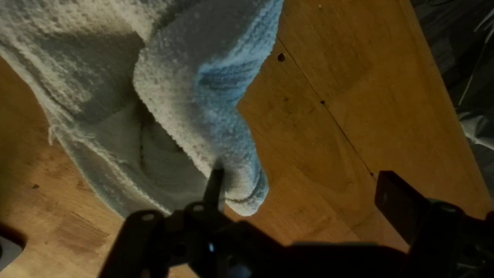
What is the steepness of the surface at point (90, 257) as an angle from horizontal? 0°.
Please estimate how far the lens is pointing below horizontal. 63°.
